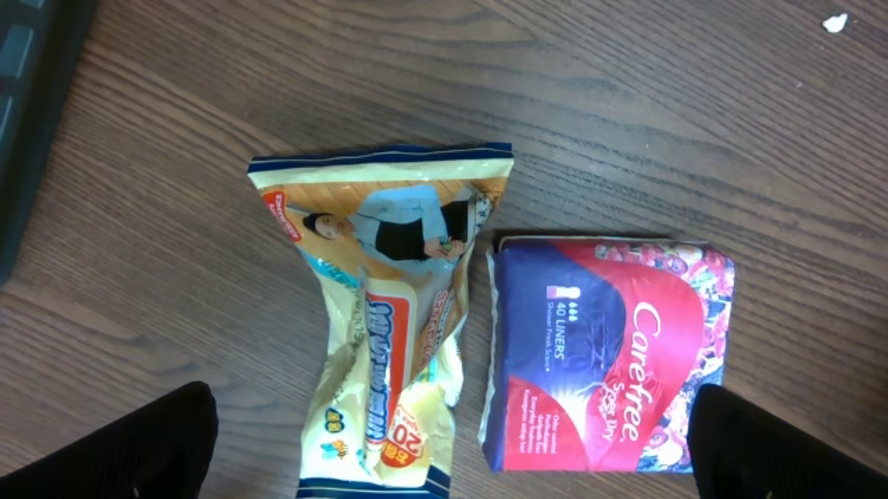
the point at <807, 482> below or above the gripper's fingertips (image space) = below
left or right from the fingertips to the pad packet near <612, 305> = right
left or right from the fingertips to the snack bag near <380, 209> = left
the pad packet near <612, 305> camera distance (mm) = 227
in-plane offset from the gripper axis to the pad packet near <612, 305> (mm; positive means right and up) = [85, -53]
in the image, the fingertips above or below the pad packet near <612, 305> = below
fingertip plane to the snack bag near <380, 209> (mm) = 134
